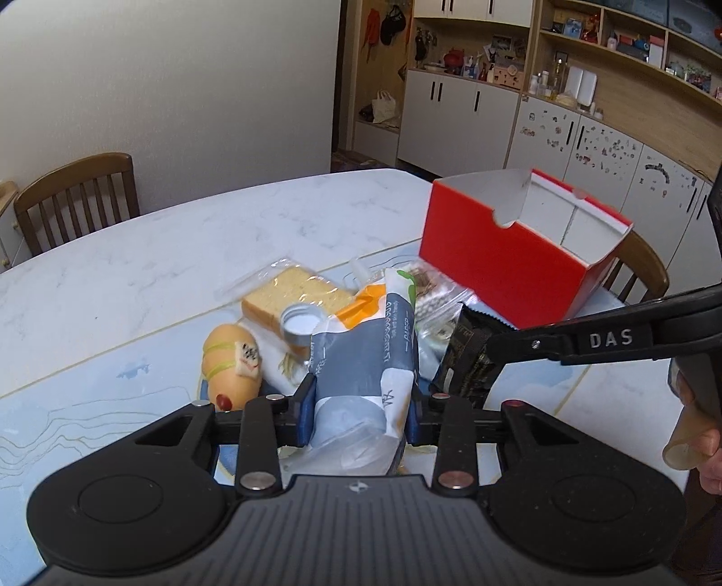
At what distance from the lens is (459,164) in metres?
2.213

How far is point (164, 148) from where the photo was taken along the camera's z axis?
0.941 meters

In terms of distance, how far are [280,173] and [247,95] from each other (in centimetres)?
37.0

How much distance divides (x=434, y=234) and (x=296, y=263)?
0.172 m

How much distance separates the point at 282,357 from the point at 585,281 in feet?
0.974

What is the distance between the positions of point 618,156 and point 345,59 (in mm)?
2431

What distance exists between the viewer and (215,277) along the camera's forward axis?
1.229ft

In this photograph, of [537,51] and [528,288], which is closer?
[528,288]

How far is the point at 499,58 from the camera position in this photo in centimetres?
179.4

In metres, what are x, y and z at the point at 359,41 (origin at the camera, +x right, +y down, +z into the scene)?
(0.019, -2.309, 2.361)

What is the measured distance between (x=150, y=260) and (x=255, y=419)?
0.402 meters

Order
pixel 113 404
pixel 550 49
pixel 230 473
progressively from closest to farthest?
pixel 230 473, pixel 113 404, pixel 550 49

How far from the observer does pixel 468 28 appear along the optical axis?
181.5 centimetres

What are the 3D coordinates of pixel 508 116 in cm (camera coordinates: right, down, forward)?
(94.8, -116.2, 174.1)

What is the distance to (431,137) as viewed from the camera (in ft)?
7.554

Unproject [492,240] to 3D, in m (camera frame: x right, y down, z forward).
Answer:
(0.143, -0.065, 0.336)

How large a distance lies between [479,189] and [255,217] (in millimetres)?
334

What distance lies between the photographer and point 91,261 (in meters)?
0.382

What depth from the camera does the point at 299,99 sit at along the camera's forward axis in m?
1.153

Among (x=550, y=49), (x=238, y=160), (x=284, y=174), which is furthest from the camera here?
(x=550, y=49)

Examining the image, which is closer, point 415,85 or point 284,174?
point 284,174

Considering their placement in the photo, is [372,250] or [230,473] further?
[372,250]

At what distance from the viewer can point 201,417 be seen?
0.278 ft
